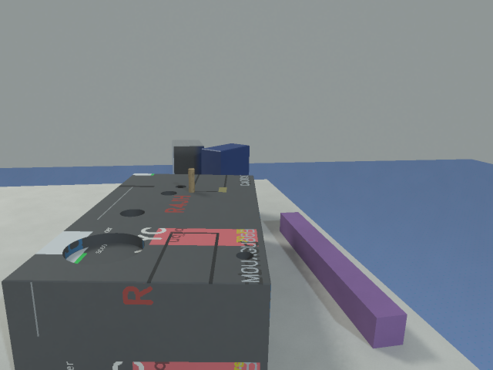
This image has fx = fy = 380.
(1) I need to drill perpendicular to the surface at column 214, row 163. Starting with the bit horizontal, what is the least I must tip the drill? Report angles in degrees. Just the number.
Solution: 0
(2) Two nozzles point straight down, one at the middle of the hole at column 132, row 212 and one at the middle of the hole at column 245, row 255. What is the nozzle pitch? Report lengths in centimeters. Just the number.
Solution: 9.4
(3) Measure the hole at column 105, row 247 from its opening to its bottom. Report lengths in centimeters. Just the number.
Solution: 0.6
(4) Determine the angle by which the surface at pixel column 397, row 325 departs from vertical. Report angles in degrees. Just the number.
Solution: 0
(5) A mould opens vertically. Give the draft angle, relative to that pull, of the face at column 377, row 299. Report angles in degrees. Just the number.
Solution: 90
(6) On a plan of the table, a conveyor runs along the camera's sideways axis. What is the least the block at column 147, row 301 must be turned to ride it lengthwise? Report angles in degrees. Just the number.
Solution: 89
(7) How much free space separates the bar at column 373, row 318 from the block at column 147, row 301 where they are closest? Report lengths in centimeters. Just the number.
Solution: 3.2
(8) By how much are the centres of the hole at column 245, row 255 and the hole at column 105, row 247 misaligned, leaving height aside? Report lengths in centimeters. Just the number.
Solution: 7.0
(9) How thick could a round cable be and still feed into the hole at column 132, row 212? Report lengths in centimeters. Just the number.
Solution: 1.5
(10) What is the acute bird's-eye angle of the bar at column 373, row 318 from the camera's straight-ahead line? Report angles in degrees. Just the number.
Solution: 12
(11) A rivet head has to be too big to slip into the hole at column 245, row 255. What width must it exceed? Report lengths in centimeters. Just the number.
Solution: 0.9
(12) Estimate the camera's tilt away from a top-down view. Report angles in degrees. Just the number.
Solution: 76
